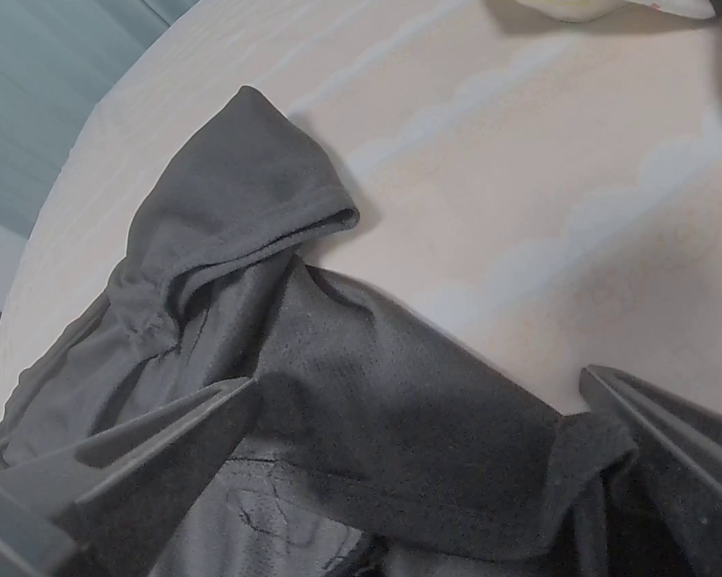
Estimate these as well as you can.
**how far away is point (x=574, y=19) from the camera in this shot
[inches] Roughly is fine. Say it as you would aloud.**
four inches

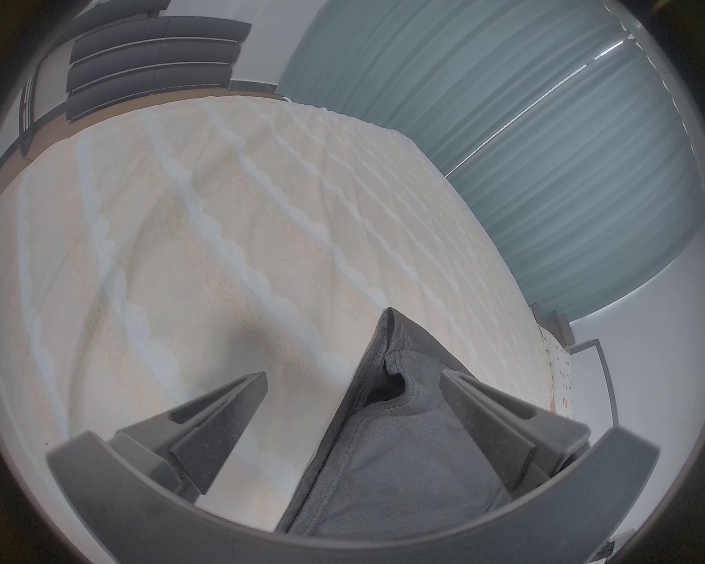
**how far away is point (x=427, y=409) from the camera in this shot
[inches] Roughly is fine. Say it as you would aloud.**
six inches

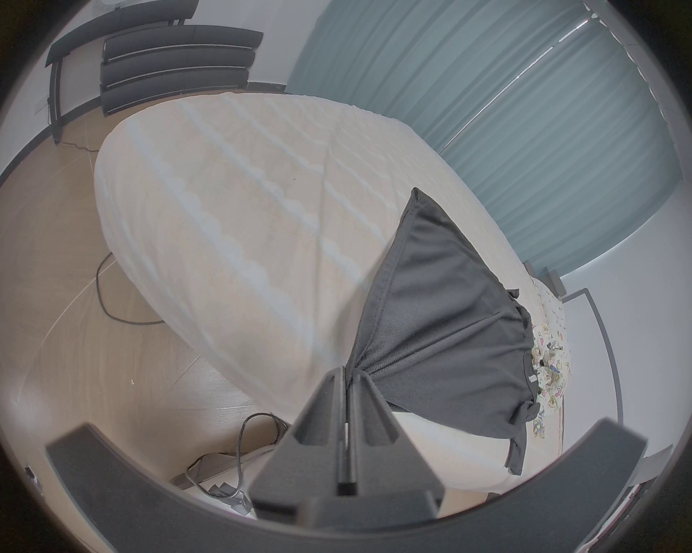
**how far away is point (x=449, y=131) from the camera in this shot
[inches] Roughly is fine. Say it as you would aloud.**
forty-three inches

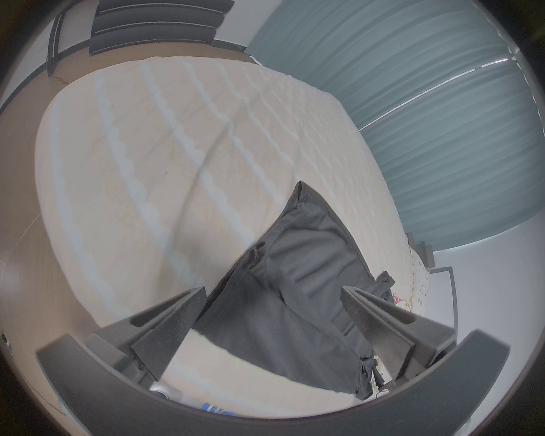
**how far away is point (x=323, y=350) from the camera in this shot
[inches] Roughly is fine. Say it as you would aloud.**
seven inches

